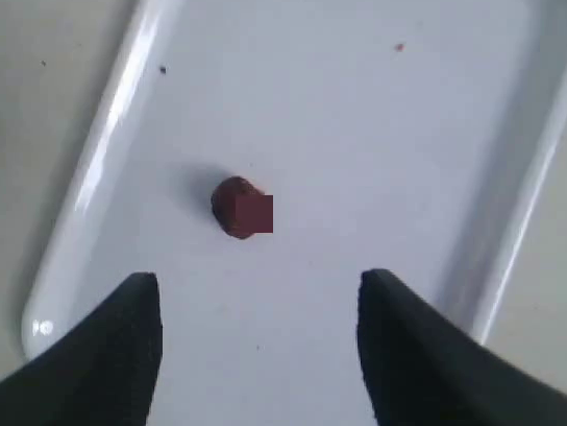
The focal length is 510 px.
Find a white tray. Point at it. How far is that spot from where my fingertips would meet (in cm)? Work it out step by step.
Where the fingertips would meet: pixel (261, 310), depth: about 12.0 cm
White tray: pixel (400, 162), depth: about 21.8 cm
Forward = object depth - fingertip depth = 21.8 - 12.0 = 9.8 cm
Right of the fingertips: about 6.0 cm
Down from the fingertips: about -3.5 cm
Distance = sqrt(forward^2 + right^2 + down^2) = sqrt(9.8^2 + 6.0^2 + (-3.5)^2) = 12.0 cm
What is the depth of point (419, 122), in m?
0.217
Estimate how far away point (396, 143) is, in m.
0.219
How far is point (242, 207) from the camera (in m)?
0.214
